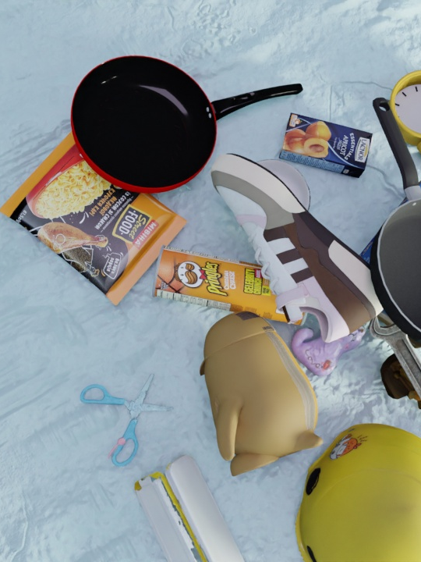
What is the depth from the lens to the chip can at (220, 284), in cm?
100.9
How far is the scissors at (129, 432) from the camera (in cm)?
100.2
